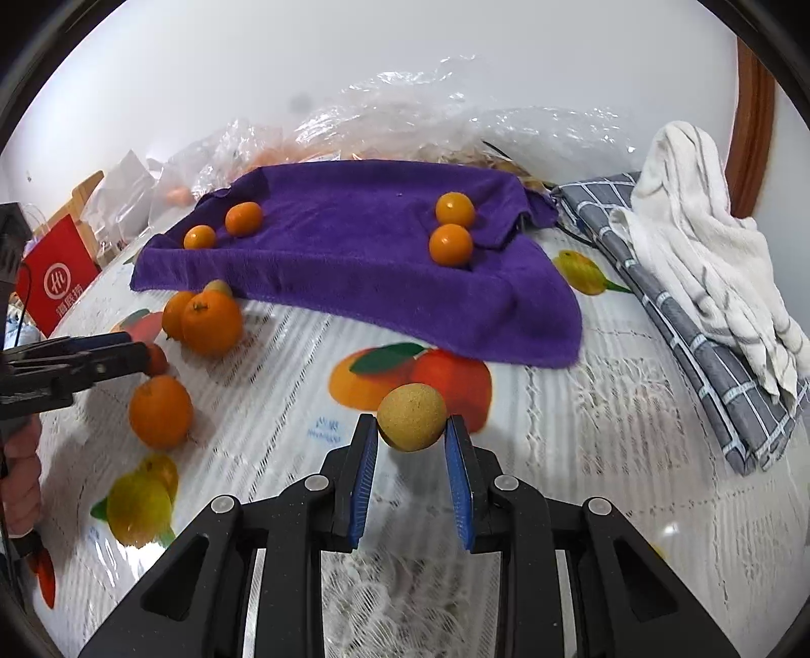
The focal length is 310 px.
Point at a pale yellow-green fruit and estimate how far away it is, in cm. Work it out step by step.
Pixel: (411, 416)
Edges: (379, 426), (446, 407)
Size in the image = sqrt((446 - 379)^2 + (426 - 407)^2) = 70 px
Physical size: about 2.5 cm
Distance from the camera = focal length * physical size / size in the image = 310 * 2.5 / 70 = 11.1 cm
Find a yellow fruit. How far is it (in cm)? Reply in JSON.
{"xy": [158, 467], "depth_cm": 11.9}
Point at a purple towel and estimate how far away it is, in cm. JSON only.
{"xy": [341, 238], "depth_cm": 24.8}
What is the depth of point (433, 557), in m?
0.10
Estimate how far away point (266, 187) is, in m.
0.33
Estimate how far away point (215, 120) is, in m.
0.38
